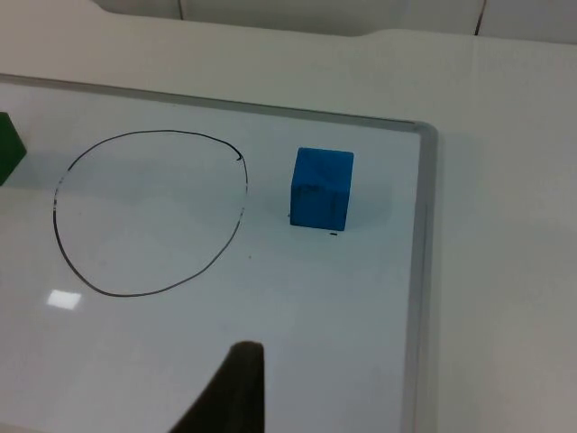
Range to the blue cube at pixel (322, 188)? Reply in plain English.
The blue cube at pixel (322, 188) sits 44.7 centimeters from the camera.
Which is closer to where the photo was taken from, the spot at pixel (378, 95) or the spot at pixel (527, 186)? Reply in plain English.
Of the spot at pixel (527, 186) and the spot at pixel (378, 95), the one nearer the lens is the spot at pixel (527, 186).
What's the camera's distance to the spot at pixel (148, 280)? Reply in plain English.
The camera is separated from the spot at pixel (148, 280) by 45.2 centimeters.
